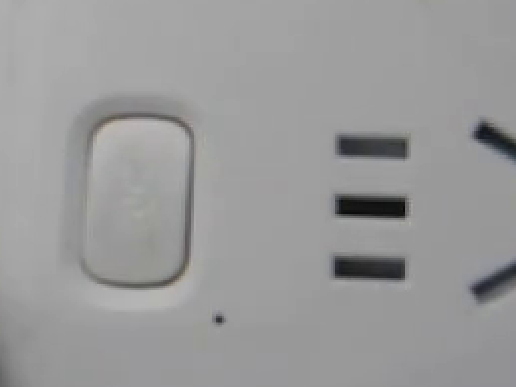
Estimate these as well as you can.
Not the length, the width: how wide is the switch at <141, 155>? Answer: About 0.4 in.
